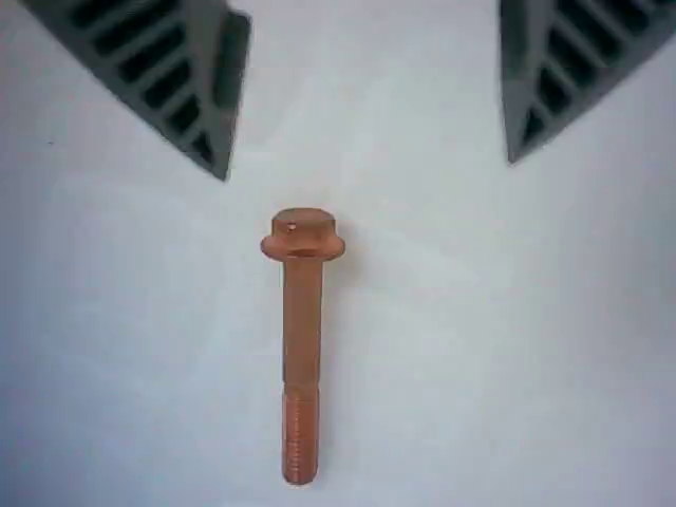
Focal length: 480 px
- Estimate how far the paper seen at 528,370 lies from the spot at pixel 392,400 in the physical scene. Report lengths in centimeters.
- Straight line: 6.6cm.
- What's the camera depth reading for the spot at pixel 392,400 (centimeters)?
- Somewhere near 22.3cm.
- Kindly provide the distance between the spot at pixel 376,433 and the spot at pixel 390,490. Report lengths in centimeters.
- I'd say 2.5cm.
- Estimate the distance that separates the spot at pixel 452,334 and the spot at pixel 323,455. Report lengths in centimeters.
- Around 8.2cm, point to point.
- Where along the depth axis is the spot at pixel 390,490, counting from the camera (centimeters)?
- It's 21.5cm away.
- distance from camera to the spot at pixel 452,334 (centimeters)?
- It's roughly 22.7cm from the lens.
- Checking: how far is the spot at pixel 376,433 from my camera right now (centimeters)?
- Depth: 22.0cm.
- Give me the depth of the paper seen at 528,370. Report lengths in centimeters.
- 22.6cm or so.
